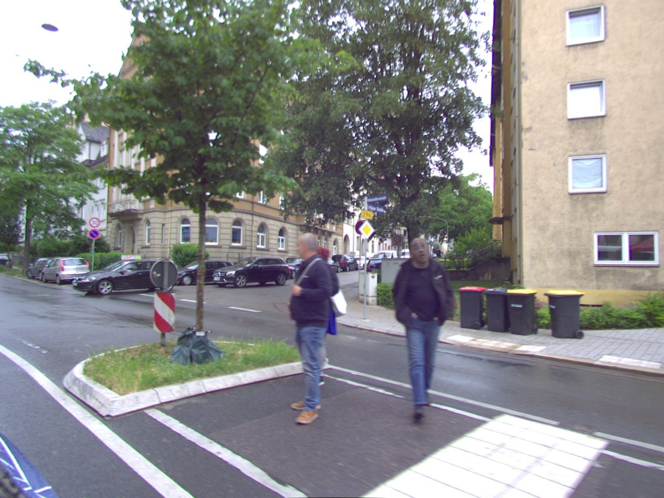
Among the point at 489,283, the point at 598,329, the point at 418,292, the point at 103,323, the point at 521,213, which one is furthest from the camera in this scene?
the point at 489,283

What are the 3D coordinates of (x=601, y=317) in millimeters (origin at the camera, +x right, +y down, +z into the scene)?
(7019, 1719, 10675)

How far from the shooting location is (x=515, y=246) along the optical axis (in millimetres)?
20628

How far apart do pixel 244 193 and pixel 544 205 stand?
1371 centimetres

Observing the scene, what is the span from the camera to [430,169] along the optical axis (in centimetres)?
1754

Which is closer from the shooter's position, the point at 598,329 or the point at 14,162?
the point at 598,329

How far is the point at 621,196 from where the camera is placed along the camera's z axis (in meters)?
14.6

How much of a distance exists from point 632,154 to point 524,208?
3.94m

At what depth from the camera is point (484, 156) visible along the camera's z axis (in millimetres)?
15804

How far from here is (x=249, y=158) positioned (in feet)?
17.2

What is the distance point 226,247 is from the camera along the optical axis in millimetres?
31131

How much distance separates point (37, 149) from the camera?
33569 mm

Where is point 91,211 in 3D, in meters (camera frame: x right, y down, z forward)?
(-25.81, -3.95, 44.82)

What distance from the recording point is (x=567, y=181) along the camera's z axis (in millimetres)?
15190

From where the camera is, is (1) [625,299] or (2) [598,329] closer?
(2) [598,329]

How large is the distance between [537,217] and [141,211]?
29192 mm

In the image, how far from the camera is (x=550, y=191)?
1539 centimetres

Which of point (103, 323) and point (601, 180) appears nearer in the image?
point (103, 323)

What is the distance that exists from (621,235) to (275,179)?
1431 centimetres

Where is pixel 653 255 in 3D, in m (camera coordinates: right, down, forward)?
(12.27, 0.26, 15.67)

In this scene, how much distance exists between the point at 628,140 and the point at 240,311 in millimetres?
14744

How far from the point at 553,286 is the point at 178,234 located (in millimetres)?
25514

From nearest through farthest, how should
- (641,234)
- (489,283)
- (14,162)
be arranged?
(641,234) < (489,283) < (14,162)
